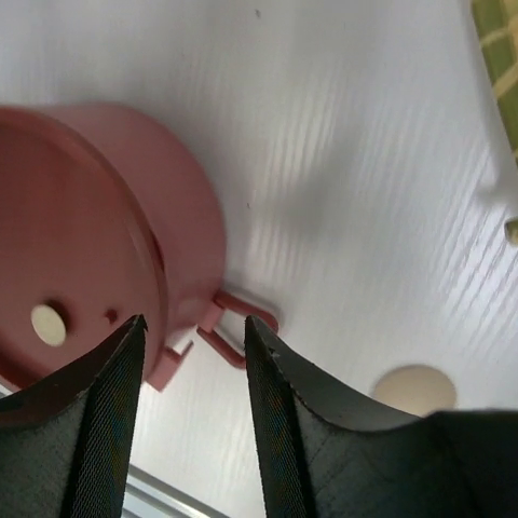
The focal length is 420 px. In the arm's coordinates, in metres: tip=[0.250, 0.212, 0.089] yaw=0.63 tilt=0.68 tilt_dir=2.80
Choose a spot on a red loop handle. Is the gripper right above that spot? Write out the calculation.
Red loop handle: pixel (222, 299)
Where the gripper would land: (256, 258)
Gap right in the picture ≈ -0.015 m
Gap up in the picture ≈ -0.024 m
Picture right, in the arm's axes = (cos(yaw), sin(yaw)) = (cos(0.63), sin(0.63)) = (0.808, 0.589)
Picture up, in the arm's axes = (-sin(yaw), cos(yaw)) = (-0.589, 0.808)
Move = gap right · picture right + gap up · picture up = -0.015 · (0.808, 0.589) + (-0.024) · (-0.589, 0.808) = (0.002, -0.028) m
New position = tip + move = (0.250, 0.212) + (0.002, -0.028) = (0.252, 0.184) m
Length of the move = √(0.002² + (-0.028)²) = 0.028 m
Lined up (within 0.02 m)? 0.028 ≥ 0.02, so no
